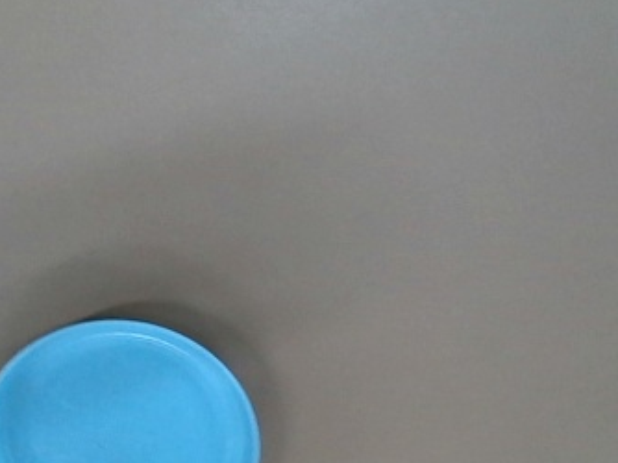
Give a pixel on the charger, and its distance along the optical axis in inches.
I don't see a charger.

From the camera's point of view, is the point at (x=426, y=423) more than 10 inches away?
yes

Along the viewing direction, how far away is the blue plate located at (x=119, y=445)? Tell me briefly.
From the lens, the blue plate located at (x=119, y=445) is about 20.3 inches away.

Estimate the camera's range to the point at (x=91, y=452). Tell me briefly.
Seen from the camera, the point at (x=91, y=452) lies at a depth of 20.3 inches.

